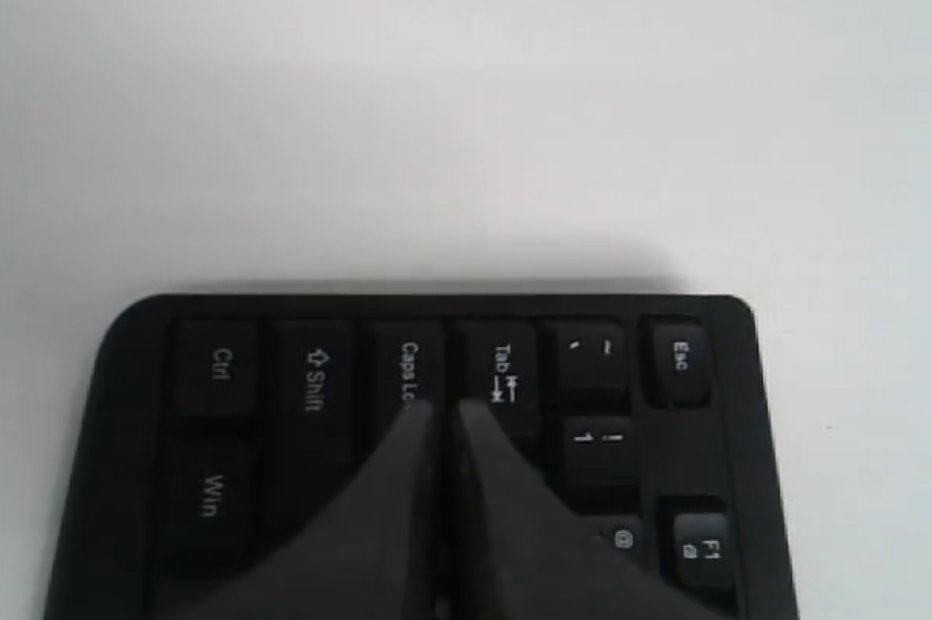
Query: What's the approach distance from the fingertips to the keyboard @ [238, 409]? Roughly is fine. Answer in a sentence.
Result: Counting only the direction the gripper points, the keyboard @ [238, 409] is ahead of the jaw tips by 3 centimetres.
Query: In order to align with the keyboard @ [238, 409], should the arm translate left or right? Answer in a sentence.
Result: To line up with the keyboard @ [238, 409], the gripper must shift left.
